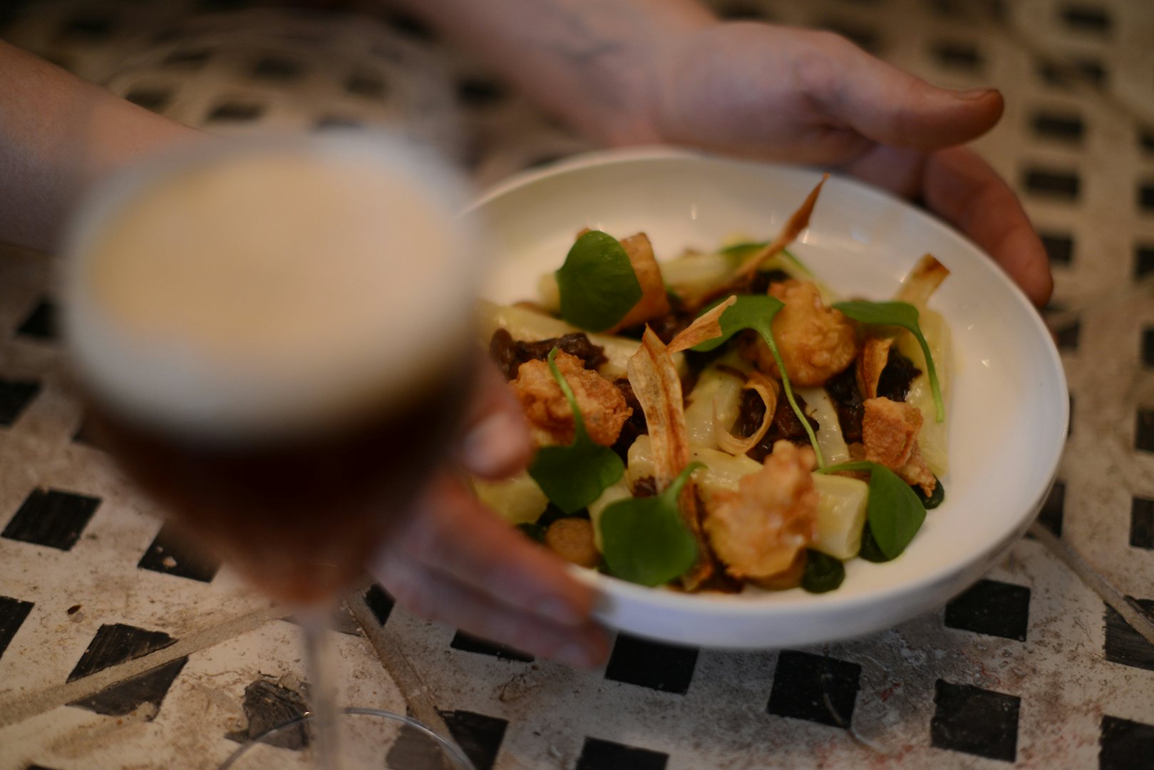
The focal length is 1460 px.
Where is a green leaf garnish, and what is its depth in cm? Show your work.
Position in the image: (764, 327)
Edge pixels: (736, 301), (824, 463)
Size in the image = sqrt((824 - 736)^2 + (463 - 301)^2) = 184 px
Physical size ≈ 5.8 cm
Distance from the camera = focal length * physical size / size in the image = 1460 * 5.8 / 184 = 46.0 cm
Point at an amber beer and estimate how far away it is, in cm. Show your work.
Position in the image: (276, 343)
Edge pixels: (262, 145), (296, 599)
Size in the image = sqrt((296 - 262)^2 + (599 - 145)^2) = 455 px
Physical size ≈ 9.4 cm
Distance from the camera = focal length * physical size / size in the image = 1460 * 9.4 / 455 = 30.2 cm
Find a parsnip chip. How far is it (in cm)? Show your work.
Position in the image: (669, 439)
Edge pixels: (646, 328), (702, 582)
Size in the image = sqrt((702 - 646)^2 + (582 - 328)^2) = 260 px
Physical size ≈ 7.9 cm
Distance from the camera = focal length * physical size / size in the image = 1460 * 7.9 / 260 = 44.4 cm
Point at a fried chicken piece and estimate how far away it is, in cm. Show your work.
Position in the image: (765, 516)
Edge pixels: (730, 574), (807, 447)
Size in the image = sqrt((807 - 730)^2 + (574 - 447)^2) = 149 px
Physical size ≈ 4.1 cm
Distance from the camera = focal length * physical size / size in the image = 1460 * 4.1 / 149 = 40.2 cm
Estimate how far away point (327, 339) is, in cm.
29.4
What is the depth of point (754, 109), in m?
0.551
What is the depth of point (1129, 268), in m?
0.583
